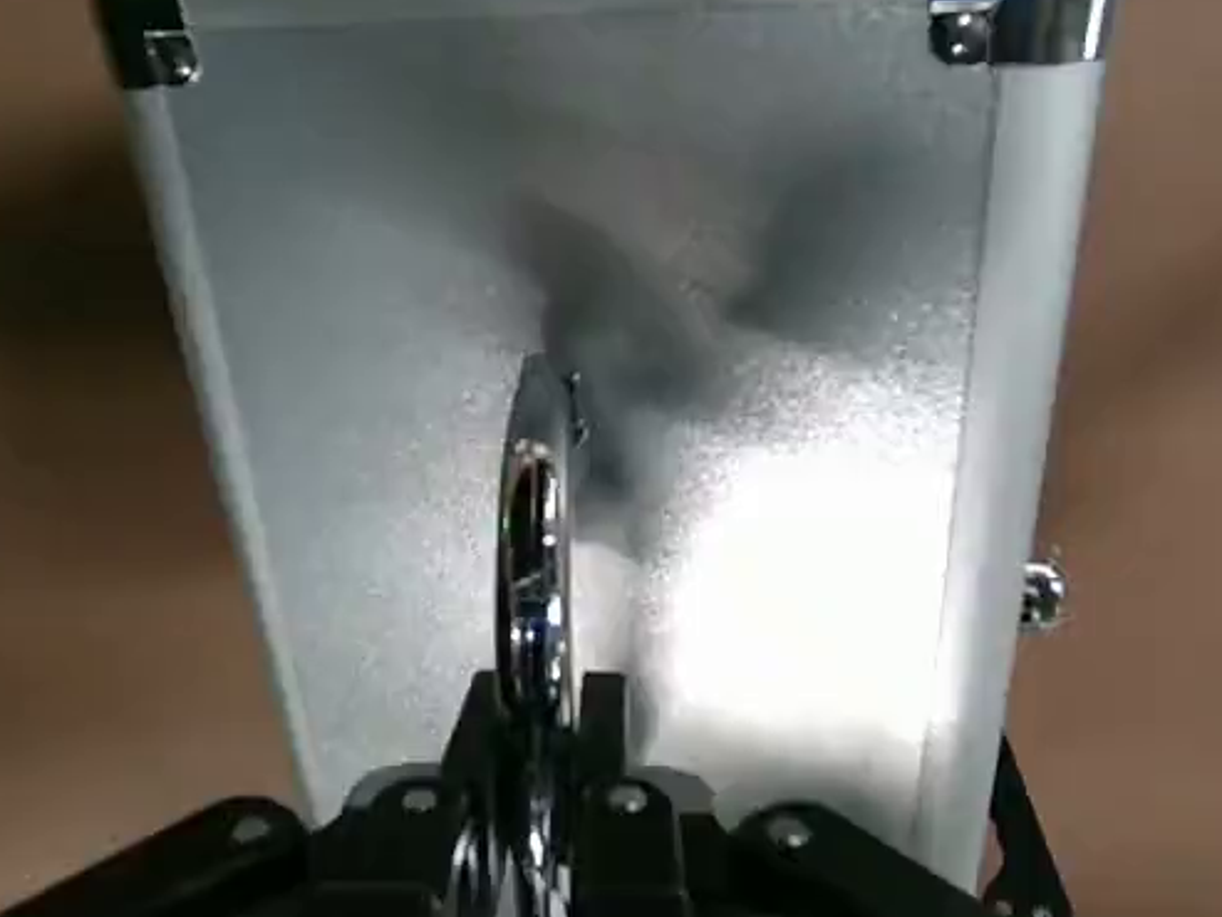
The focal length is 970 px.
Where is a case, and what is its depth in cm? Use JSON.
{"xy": [739, 152], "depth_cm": 15.0}
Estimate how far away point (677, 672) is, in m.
0.20
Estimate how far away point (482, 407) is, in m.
0.18
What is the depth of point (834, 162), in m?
0.15
